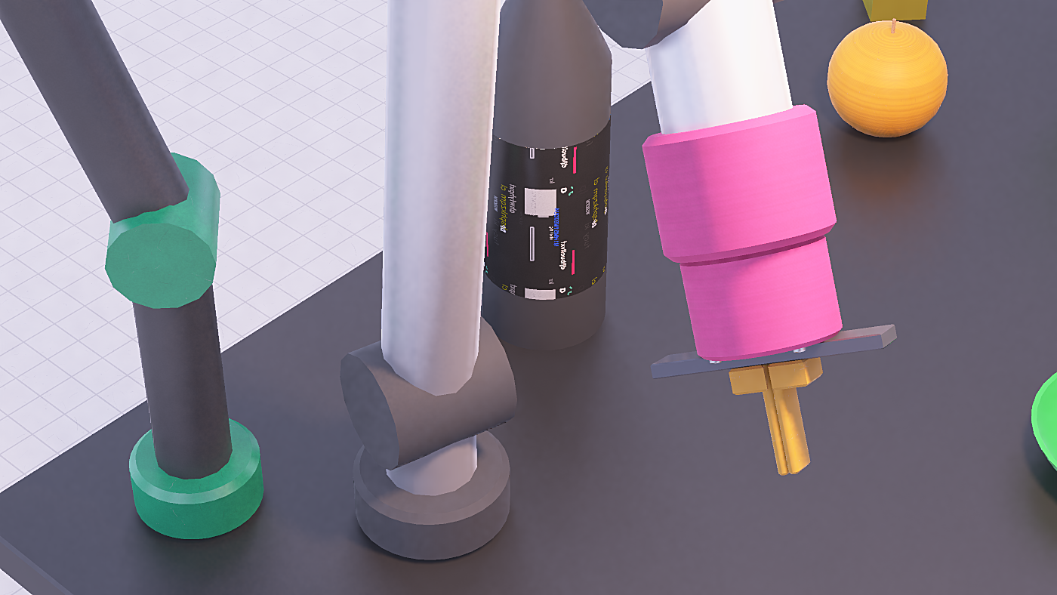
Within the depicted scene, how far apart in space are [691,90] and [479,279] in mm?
304

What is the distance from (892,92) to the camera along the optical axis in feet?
4.772

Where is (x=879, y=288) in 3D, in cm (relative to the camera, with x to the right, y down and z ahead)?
(22.0, -0.6, 137.8)

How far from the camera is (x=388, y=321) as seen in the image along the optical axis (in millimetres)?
1116

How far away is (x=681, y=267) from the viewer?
843 millimetres

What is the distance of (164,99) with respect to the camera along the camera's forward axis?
9.375 ft

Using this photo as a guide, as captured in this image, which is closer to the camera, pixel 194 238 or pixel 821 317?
pixel 821 317

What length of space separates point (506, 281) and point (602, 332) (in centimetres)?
7.6

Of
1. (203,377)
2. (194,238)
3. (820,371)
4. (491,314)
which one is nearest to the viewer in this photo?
(820,371)

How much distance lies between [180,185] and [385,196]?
4.19 inches

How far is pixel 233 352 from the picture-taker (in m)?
1.332

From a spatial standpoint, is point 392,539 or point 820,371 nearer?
point 820,371

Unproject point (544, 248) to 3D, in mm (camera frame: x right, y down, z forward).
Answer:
(9, -28, 1283)

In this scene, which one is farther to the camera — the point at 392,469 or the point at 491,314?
the point at 491,314

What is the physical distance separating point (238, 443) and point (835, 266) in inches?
16.12

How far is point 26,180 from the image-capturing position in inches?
107.13

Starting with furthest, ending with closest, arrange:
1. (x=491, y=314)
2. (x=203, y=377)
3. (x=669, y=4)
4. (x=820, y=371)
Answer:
(x=491, y=314) → (x=203, y=377) → (x=820, y=371) → (x=669, y=4)

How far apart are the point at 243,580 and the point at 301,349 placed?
19.1cm

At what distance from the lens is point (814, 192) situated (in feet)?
2.691

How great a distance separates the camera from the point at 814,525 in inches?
47.95

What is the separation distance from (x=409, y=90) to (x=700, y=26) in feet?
0.722

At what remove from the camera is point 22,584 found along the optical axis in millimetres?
1219

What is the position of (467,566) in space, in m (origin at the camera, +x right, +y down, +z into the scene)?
(-0.033, 0.146, 1.194)
